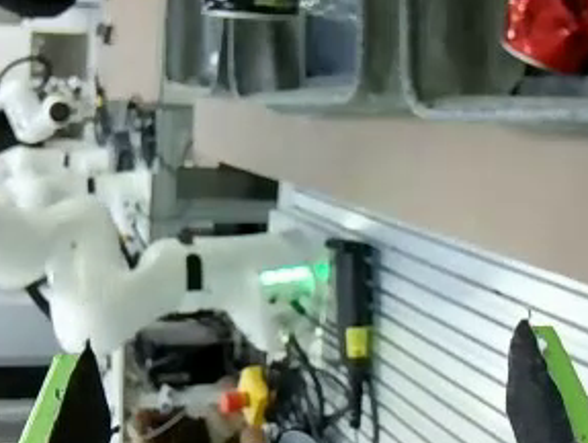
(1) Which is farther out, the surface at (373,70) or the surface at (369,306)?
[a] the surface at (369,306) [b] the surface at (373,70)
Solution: [a] the surface at (369,306)
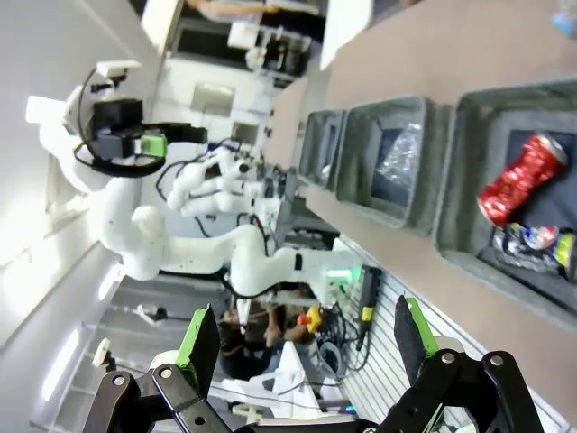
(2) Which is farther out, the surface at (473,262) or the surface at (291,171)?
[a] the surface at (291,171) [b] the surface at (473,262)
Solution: [a] the surface at (291,171)
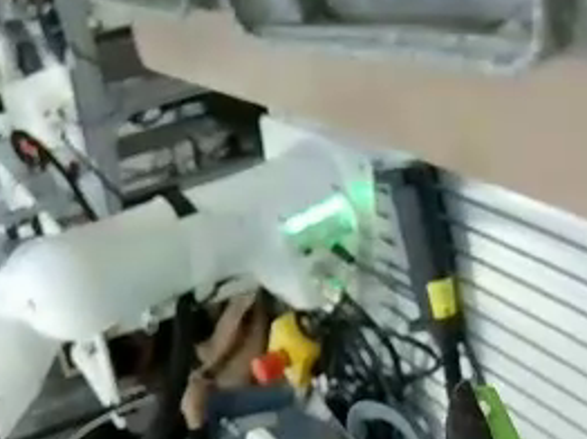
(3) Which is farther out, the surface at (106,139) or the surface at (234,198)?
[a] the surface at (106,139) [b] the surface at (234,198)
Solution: [a] the surface at (106,139)
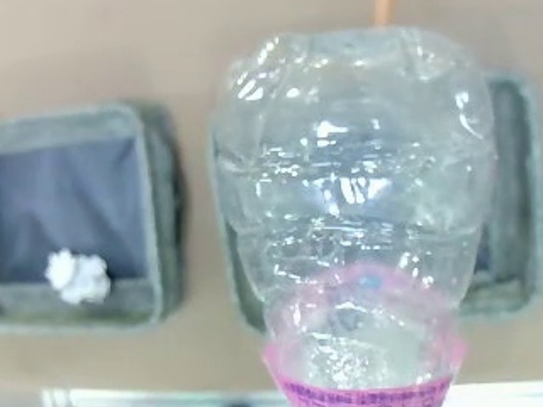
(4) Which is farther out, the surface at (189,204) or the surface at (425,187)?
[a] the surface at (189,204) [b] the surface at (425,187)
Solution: [a] the surface at (189,204)
